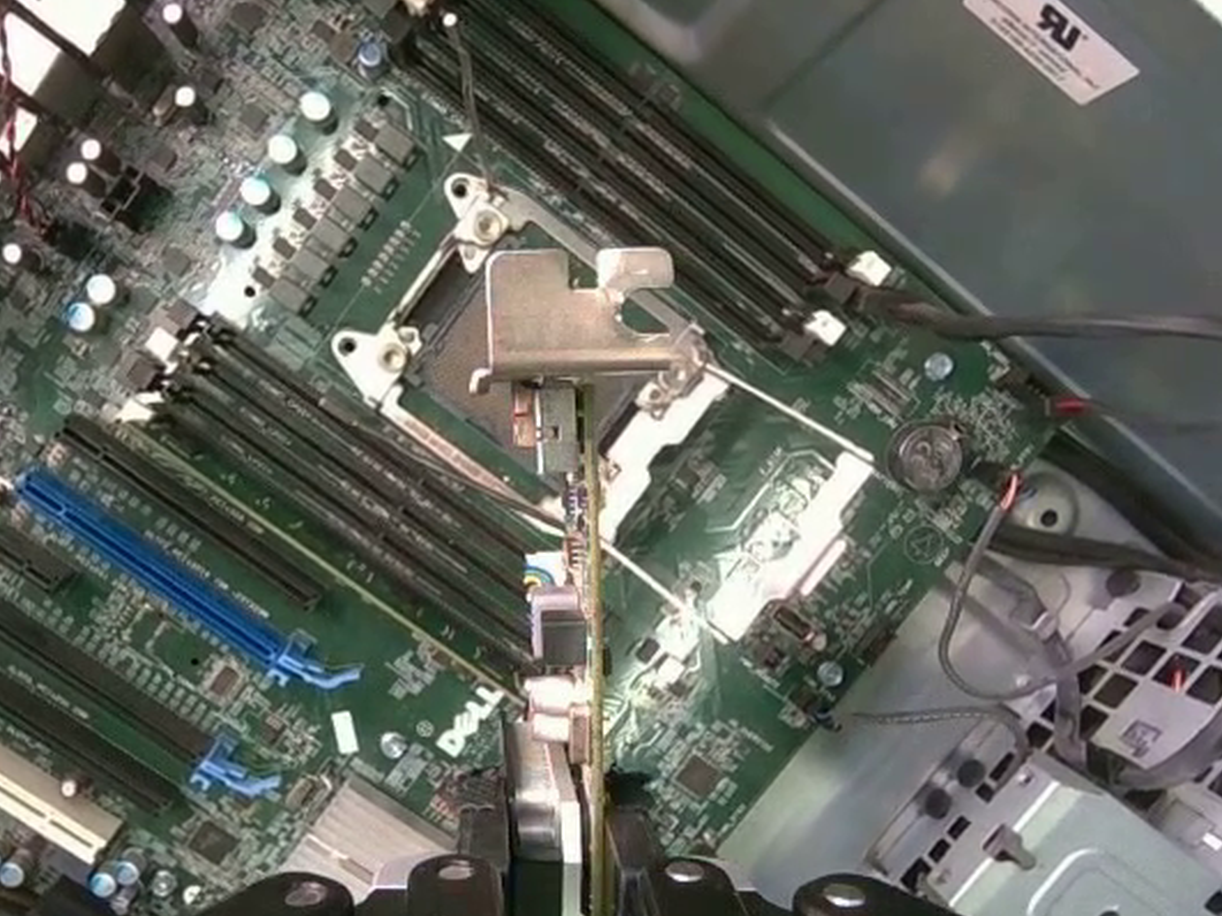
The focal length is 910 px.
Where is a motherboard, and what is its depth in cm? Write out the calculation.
Pixel: (159, 617)
Opposite edges: (95, 891), (682, 80)
Size in the image = √((682 - 95)² + (891 - 80)²) = 1001 px
True size ≈ 30.4 cm
Depth = focal length · true size / size in the image = 910 · 30.4 / 1001 = 27.6 cm
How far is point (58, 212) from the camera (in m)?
0.257
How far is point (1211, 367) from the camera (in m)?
0.211
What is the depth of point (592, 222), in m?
0.264
